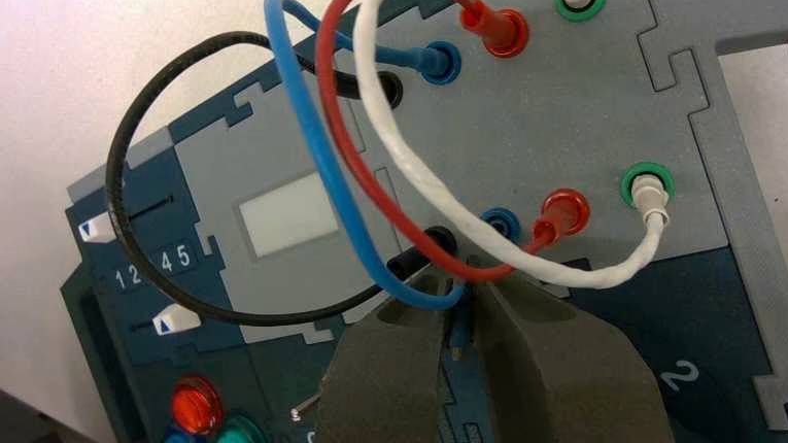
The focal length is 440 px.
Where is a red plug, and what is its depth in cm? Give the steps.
Position in the image: (566, 211)
Edges: (542, 208), (582, 228)
Apparent size = sqrt((582 - 542)**2 + (228 - 208)**2) = 45 px
Actual size ~ 1.3 cm
Distance from the camera = focal length * actual size / apparent size = 440 * 1.3 / 45 = 12.7 cm
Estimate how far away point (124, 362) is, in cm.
25.2
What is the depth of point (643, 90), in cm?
12.0
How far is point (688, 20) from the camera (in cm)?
11.3
